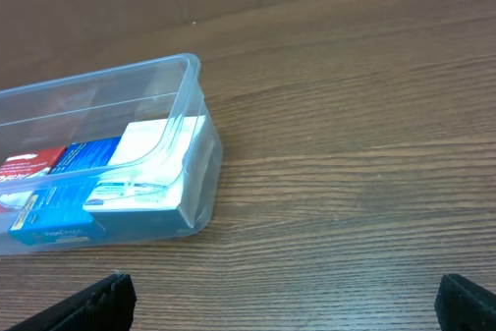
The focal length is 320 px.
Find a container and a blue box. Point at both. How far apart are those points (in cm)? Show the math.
Container: at (49, 114), depth ≈ 31.5 cm
Blue box: at (53, 221), depth ≈ 25.5 cm
Gap in the image plane ≈ 10.9 cm
Depth gap = 31.5 − 25.5 = 6.0 cm
Straight-line distance = √(gap in the image plane² + depth gap²) = √(10.9² + 6.0²) = 12.4 cm
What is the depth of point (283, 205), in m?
0.27
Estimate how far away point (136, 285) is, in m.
0.25
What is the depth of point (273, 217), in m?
0.26
